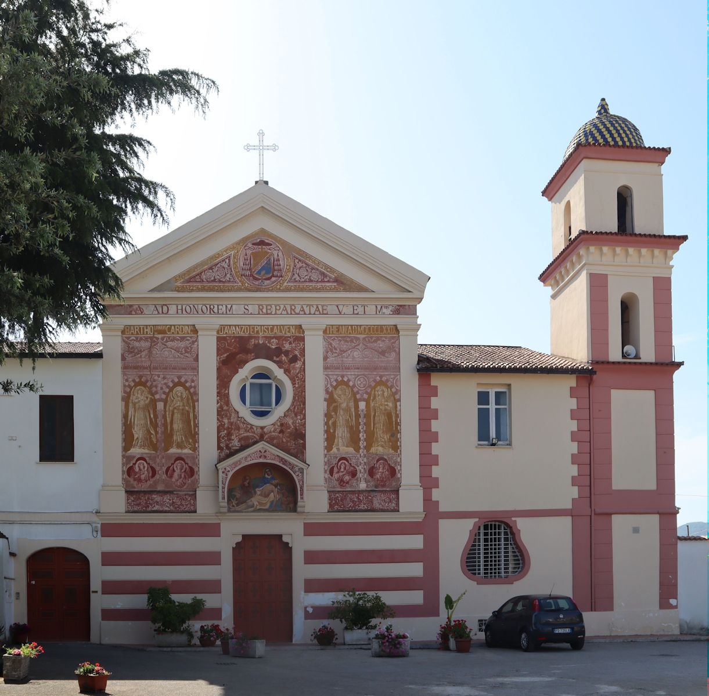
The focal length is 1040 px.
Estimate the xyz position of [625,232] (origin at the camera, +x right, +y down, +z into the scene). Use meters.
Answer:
(7.30, -3.10, 28.03)

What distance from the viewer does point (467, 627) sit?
24312 millimetres

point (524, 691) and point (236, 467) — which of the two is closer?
point (524, 691)

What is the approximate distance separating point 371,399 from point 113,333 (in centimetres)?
663

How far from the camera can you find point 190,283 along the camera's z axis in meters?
26.1

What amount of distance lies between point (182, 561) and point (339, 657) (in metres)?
4.96

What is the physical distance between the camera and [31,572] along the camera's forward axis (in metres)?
25.2

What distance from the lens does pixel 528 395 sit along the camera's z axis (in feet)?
88.1

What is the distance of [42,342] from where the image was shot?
17375mm

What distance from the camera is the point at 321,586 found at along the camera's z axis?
83.5ft

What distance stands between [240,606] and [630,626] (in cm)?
987

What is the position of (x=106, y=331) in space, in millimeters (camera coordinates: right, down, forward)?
(-6154, -411, 25859)

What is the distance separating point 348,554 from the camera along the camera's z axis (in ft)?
84.0

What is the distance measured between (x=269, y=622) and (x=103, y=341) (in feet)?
26.4

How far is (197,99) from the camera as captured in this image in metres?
18.2

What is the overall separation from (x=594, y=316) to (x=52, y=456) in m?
14.3

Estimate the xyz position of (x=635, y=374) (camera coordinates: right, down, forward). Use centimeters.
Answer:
(739, 71, 2741)

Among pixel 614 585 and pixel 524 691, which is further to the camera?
pixel 614 585

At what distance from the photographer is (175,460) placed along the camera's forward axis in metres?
25.6

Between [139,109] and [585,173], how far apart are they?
1442 centimetres

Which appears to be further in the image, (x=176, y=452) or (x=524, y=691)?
(x=176, y=452)
